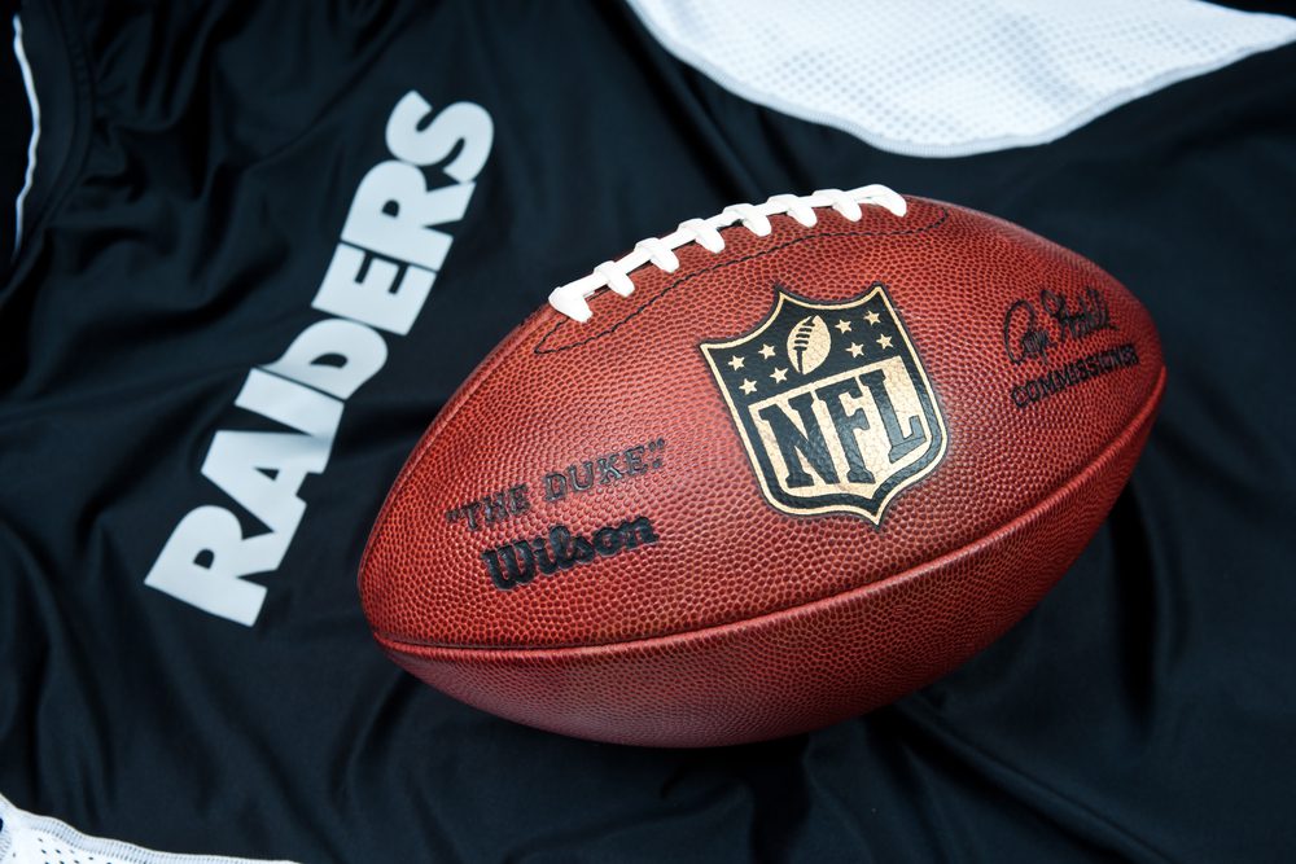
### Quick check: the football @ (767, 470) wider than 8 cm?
yep

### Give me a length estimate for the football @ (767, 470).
26.9 cm

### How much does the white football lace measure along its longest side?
12.0 cm

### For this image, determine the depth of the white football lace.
49.3 cm

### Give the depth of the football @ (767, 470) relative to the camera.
45.6 cm

